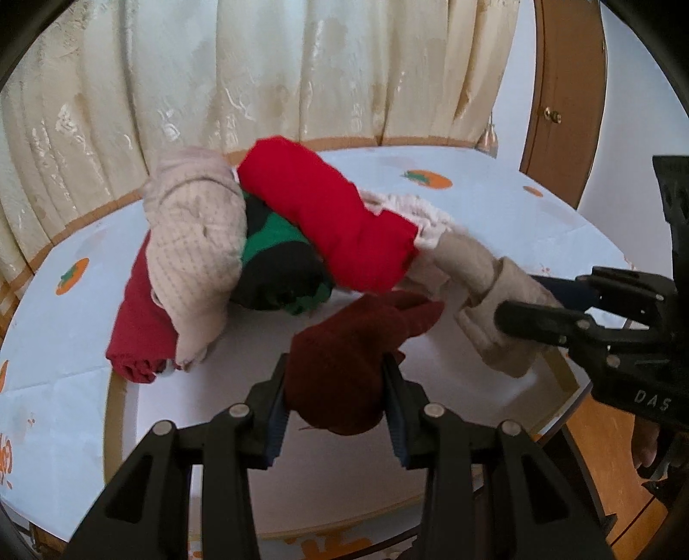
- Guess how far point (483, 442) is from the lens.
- The depth is 2.5 inches.
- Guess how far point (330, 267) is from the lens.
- The depth is 6.9 inches.
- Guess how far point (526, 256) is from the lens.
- The depth is 9.8 inches.
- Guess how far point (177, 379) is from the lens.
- The depth is 6.2 inches.
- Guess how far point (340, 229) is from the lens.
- The depth is 6.5 inches.
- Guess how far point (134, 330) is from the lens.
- The depth is 5.2 inches.
